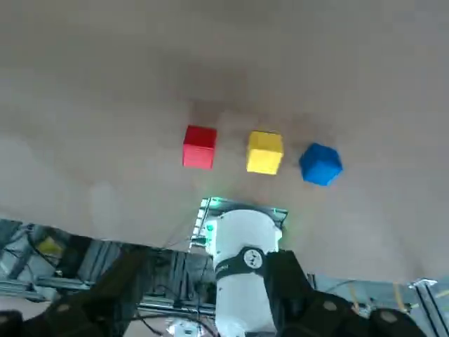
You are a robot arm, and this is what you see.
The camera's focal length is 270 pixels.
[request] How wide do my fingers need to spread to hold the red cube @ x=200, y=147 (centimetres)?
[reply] Close to 4.9 centimetres.
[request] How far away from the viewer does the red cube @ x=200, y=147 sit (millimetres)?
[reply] 413 millimetres.
